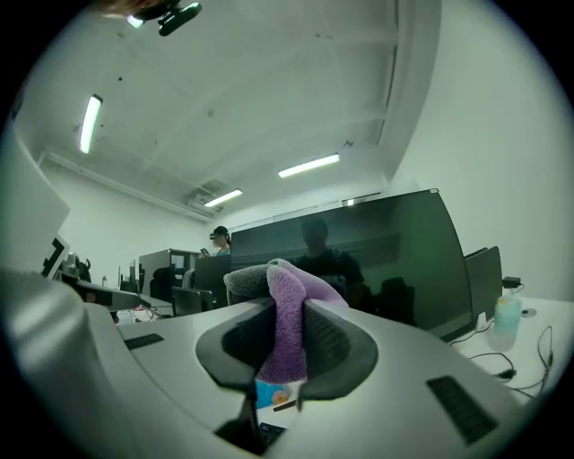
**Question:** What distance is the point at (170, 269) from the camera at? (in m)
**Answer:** 0.53 m

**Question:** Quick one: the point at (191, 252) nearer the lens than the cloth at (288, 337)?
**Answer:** no

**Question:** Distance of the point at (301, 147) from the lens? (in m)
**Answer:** 2.96 m

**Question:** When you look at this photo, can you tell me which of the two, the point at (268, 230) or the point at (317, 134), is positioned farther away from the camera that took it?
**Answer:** the point at (317, 134)

